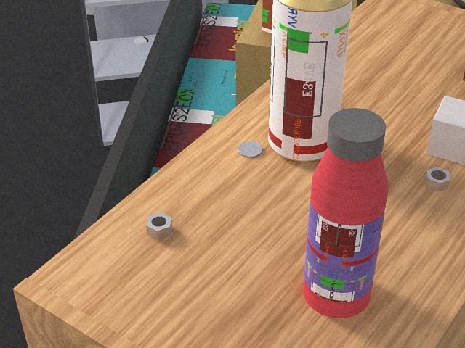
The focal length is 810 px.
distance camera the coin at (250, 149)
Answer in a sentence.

The z-distance from the camera to the coin at (250, 149) is 24.3 inches.

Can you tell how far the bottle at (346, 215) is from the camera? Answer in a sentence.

The camera sees the bottle at (346, 215) at a depth of 17.3 inches.

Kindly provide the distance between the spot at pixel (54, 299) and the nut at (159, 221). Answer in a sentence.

The 3D distance between the spot at pixel (54, 299) and the nut at (159, 221) comes to 3.6 inches.

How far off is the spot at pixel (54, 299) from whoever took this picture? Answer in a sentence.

Looking through the camera, the spot at pixel (54, 299) is about 19.9 inches away.

